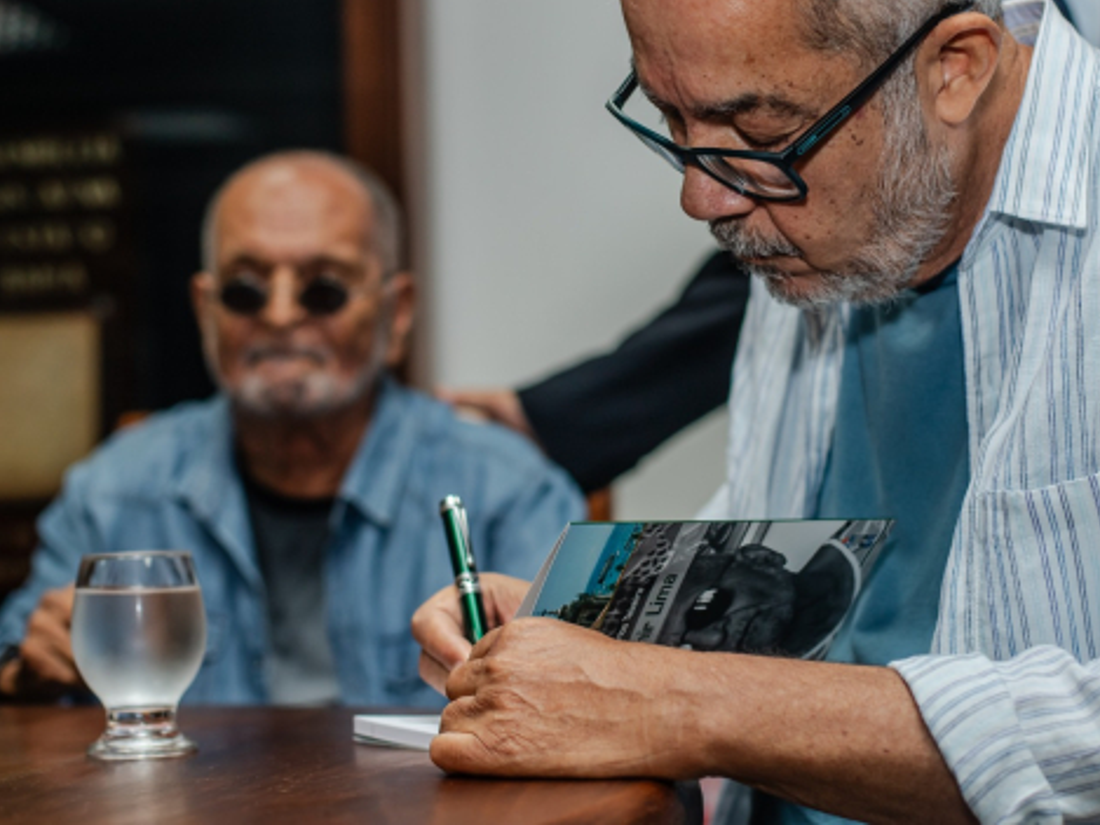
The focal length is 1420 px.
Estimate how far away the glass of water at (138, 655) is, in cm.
113.2
